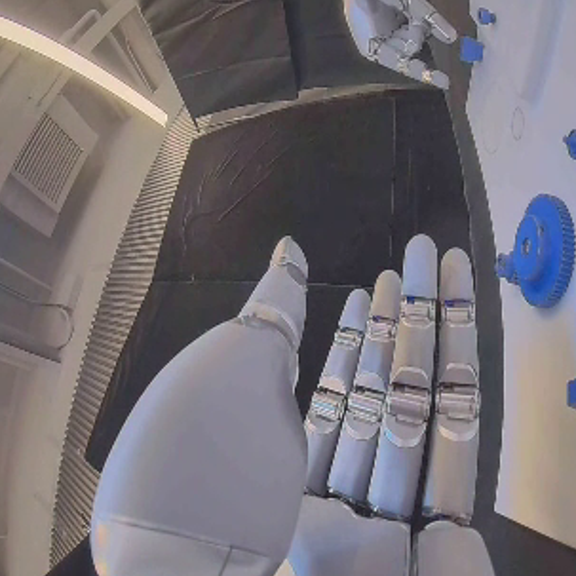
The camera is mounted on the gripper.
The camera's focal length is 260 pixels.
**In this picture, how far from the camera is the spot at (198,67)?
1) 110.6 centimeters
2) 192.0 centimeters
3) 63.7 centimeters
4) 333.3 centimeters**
1

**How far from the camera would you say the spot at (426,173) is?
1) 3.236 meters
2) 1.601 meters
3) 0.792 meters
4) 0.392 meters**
3

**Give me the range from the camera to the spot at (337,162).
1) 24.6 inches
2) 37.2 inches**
2

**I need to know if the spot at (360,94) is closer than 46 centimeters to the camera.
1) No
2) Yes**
1

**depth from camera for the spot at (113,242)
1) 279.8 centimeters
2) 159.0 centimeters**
2

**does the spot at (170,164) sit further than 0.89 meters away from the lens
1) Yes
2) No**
1

